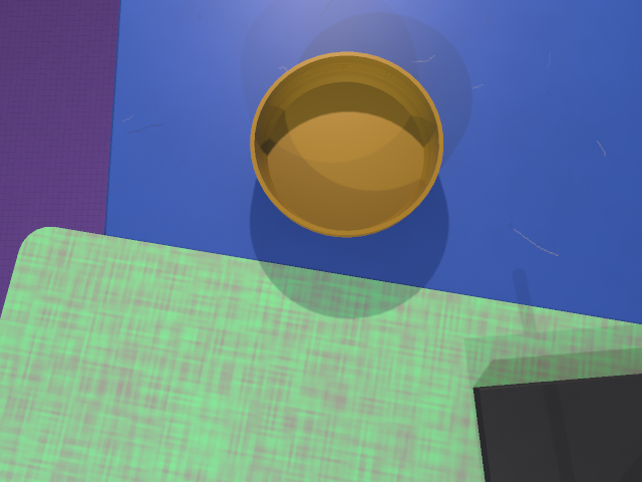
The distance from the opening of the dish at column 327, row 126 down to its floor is 22mm.
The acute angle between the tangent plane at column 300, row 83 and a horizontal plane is 75 degrees.
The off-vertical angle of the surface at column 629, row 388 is 90 degrees.
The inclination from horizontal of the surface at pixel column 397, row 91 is 71 degrees.
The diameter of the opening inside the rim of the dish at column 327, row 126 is 101mm.
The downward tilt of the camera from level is 79 degrees.
